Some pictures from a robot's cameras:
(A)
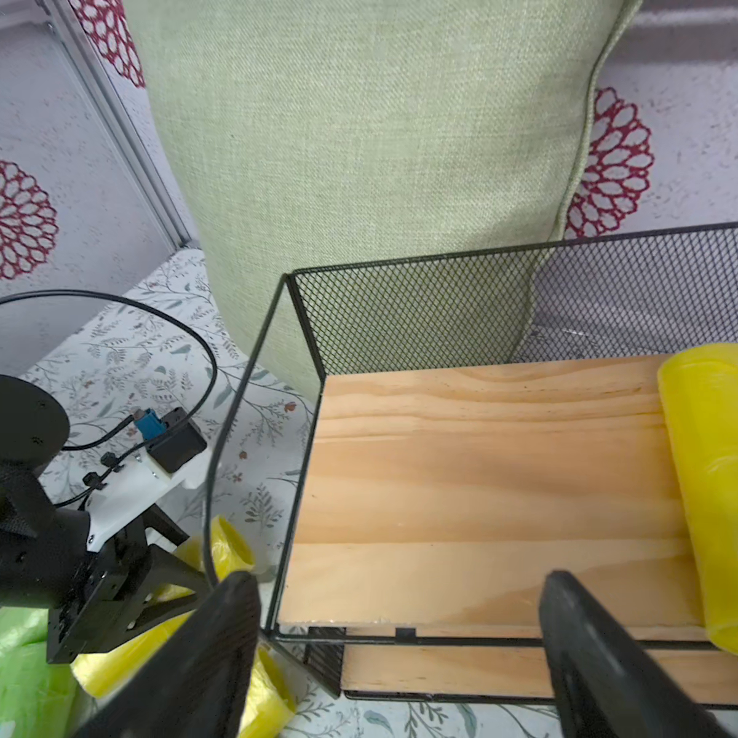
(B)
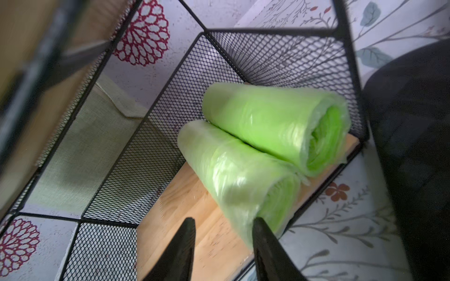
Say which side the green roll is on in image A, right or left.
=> Left.
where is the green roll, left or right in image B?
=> Right.
